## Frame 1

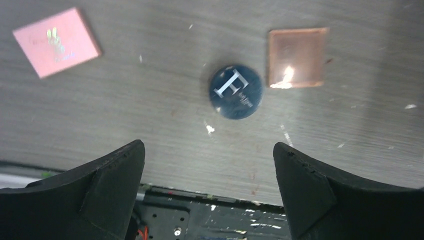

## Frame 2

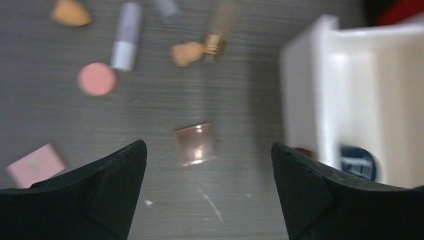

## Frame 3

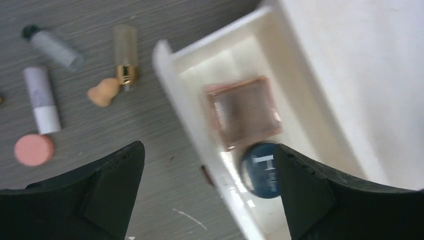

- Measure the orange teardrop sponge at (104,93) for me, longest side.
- 5.3 cm
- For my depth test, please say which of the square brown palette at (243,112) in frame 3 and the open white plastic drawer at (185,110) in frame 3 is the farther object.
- The square brown palette
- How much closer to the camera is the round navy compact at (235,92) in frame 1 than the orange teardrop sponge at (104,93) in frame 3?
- 11.5 cm
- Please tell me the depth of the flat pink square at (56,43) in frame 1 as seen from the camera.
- 23.3 cm
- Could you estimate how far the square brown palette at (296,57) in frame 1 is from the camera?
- 26.0 cm
